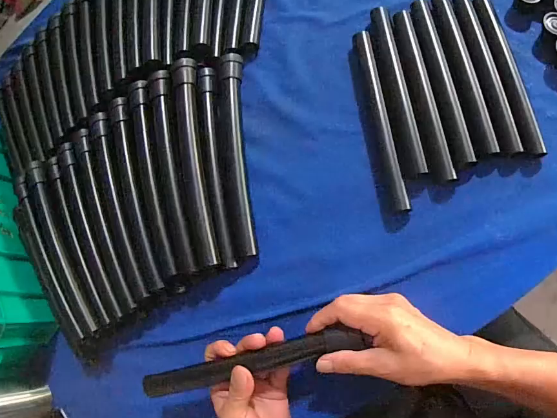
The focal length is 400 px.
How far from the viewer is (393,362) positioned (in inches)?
11.96

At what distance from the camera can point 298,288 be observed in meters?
0.41

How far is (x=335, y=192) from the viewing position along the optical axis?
421 mm

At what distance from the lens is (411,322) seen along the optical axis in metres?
0.31

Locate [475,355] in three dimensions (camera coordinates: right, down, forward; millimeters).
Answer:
(165, 133, 299)

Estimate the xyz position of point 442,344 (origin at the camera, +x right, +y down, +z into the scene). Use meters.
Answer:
(0.133, 0.117, 0.302)

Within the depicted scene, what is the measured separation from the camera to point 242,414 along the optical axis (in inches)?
13.36

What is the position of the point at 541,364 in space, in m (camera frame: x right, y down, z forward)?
(0.227, 0.148, 0.280)

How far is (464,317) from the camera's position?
0.36 metres

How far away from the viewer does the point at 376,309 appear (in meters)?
0.31

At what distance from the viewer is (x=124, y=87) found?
0.48m

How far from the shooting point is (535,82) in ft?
1.21
